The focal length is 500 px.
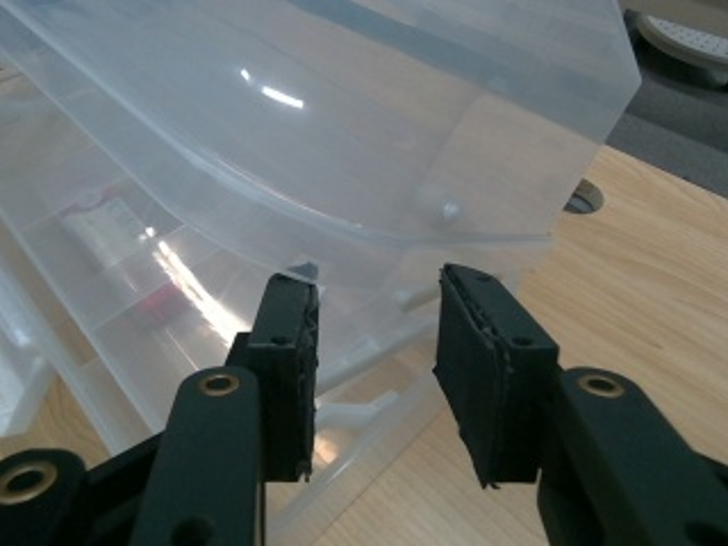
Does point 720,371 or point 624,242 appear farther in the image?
point 624,242

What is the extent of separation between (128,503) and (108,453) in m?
0.24

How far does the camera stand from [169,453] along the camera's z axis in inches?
2.18

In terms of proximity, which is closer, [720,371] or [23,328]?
[23,328]

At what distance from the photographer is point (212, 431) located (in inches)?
2.34

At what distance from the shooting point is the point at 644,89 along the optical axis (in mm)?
1603

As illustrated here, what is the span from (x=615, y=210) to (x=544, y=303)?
0.405 ft

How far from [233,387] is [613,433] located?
0.05 metres

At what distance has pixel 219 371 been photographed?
7.1cm

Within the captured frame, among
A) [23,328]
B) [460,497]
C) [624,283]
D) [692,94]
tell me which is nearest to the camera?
[23,328]

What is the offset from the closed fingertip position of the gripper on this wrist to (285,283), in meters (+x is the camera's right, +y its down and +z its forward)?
(-0.018, -0.004, -0.013)

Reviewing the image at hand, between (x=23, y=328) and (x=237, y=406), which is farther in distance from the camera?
(x=23, y=328)

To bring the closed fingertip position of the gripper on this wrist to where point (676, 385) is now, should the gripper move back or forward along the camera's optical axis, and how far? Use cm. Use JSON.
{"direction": "forward", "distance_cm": 20.1}

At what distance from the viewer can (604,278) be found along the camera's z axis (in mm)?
365

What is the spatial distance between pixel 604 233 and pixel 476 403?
35.5cm

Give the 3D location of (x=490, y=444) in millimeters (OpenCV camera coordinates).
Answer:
(20, 27, 79)

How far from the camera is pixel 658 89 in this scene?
160.5 centimetres

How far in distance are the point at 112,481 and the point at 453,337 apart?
0.06 m

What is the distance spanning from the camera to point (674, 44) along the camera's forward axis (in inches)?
62.31

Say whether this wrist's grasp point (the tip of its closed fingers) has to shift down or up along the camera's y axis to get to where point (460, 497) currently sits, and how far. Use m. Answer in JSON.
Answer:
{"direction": "down", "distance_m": 0.113}

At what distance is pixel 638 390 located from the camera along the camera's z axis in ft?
0.23

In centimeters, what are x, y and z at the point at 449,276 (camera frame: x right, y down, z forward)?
(1.8, 0.1, 10.9)

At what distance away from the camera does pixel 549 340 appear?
7.8 cm

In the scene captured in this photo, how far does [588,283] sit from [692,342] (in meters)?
0.07

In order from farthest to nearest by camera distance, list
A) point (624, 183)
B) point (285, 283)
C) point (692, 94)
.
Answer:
point (692, 94) → point (624, 183) → point (285, 283)

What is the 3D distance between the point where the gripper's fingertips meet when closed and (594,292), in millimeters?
292

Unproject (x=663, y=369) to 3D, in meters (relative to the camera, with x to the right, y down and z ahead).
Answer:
(0.187, 0.061, 0.320)
